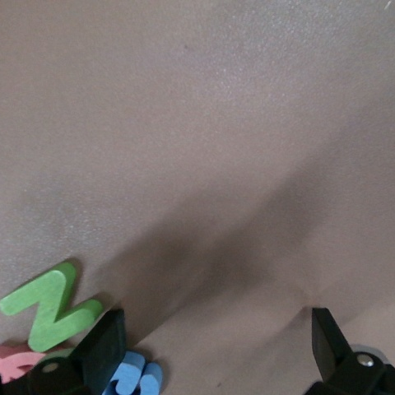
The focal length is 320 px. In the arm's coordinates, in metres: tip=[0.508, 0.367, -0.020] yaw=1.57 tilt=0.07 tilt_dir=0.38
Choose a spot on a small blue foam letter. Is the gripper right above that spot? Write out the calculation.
Small blue foam letter: pixel (134, 377)
Spot straight below the gripper: (218, 314)
Gap right in the image ≈ -0.037 m
Gap up in the image ≈ -0.016 m
Image right, in the arm's axes = (cos(yaw), sin(yaw)) = (cos(1.57), sin(1.57)) = (0.001, 1.000)
Image up, in the arm's axes = (-sin(yaw), cos(yaw)) = (-1.000, 0.001)
Move = gap right × image right + gap up × image up = -0.037 × (0.001, 1.000) + (-0.016) × (-1.000, 0.001) = (0.016, -0.037) m
New position = tip + move = (0.508, 0.367) + (0.016, -0.037) = (0.524, 0.330) m
Length of the move = √(0.016² + (-0.037)²) = 0.040 m
Lined up (within 0.02 m)? 0.040 ≥ 0.02, so no
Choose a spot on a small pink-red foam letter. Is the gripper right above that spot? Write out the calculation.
Small pink-red foam letter: pixel (7, 362)
Spot straight below the gripper: (218, 314)
Gap right in the image ≈ -0.093 m
Gap up in the image ≈ -0.007 m
Image right, in the arm's axes = (cos(yaw), sin(yaw)) = (cos(1.57), sin(1.57)) = (0.001, 1.000)
Image up, in the arm's axes = (-sin(yaw), cos(yaw)) = (-1.000, 0.001)
Move = gap right × image right + gap up × image up = -0.093 × (0.001, 1.000) + (-0.007) × (-1.000, 0.001) = (0.007, -0.093) m
New position = tip + move = (0.508, 0.367) + (0.007, -0.093) = (0.515, 0.274) m
Length of the move = √(0.007² + (-0.093)²) = 0.093 m
Lined up (within 0.02 m)? 0.093 ≥ 0.02, so no
